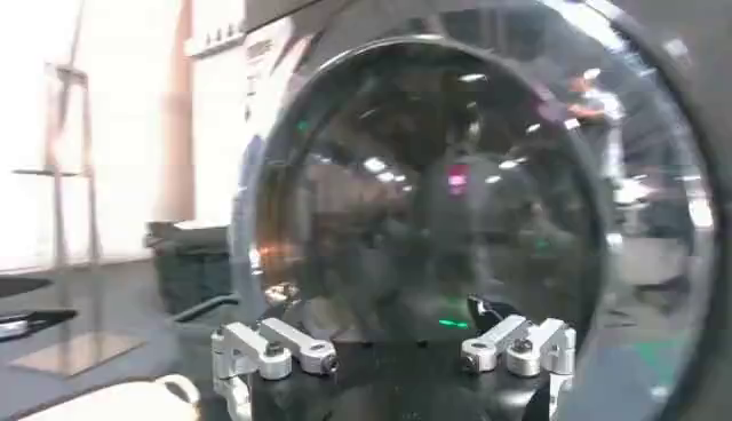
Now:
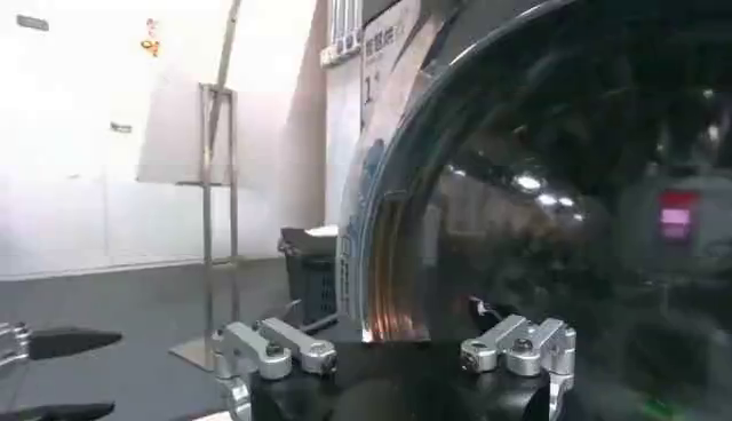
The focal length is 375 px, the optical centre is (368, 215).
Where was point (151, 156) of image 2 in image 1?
out of view
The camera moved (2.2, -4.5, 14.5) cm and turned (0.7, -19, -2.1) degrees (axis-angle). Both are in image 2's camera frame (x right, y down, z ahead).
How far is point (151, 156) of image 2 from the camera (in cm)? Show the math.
Match in image 1: out of view, so can't triangulate
Depth ≈ 128.6 cm
